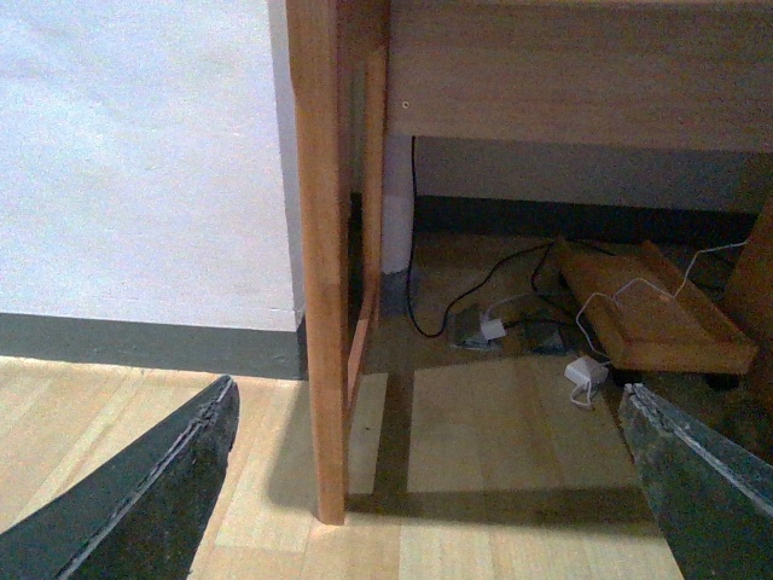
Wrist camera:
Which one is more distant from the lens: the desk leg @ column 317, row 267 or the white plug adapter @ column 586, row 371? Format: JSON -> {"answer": "white plug adapter"}
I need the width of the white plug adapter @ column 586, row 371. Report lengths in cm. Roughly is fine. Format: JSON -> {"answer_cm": 7}
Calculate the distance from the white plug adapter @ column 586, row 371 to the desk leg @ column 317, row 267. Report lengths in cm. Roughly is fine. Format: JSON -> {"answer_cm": 68}
